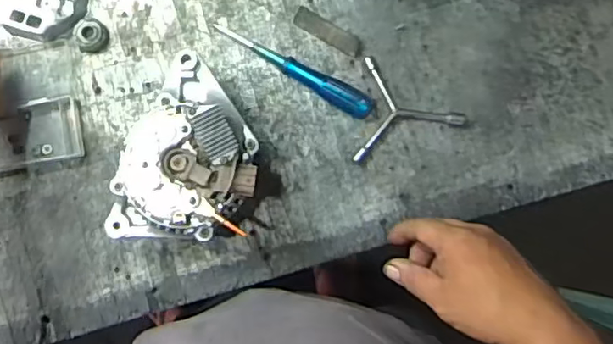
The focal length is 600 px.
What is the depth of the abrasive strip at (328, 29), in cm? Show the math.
Opposite edges: (295, 12), (362, 52)
Real size parallel to the image plane: about 8.9 cm
Apparent size = sqrt((362 - 295)^2 + (52 - 12)^2) = 78 px
Depth = focal length * real size / apparent size = 600 * 8.9 / 78 = 68.5 cm
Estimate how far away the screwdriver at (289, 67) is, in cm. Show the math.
Opposite edges: (216, 24), (371, 117)
Real size parallel to the image plane: about 20.1 cm
Apparent size = sqrt((371 - 216)^2 + (117 - 24)^2) = 181 px
Depth = focal length * real size / apparent size = 600 * 20.1 / 181 = 66.6 cm
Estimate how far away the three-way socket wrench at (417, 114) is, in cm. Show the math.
Opposite edges: (363, 56), (468, 124)
Real size parallel to the image plane: about 13.8 cm
Apparent size = sqrt((468 - 363)^2 + (124 - 56)^2) = 125 px
Depth = focal length * real size / apparent size = 600 * 13.8 / 125 = 66.2 cm
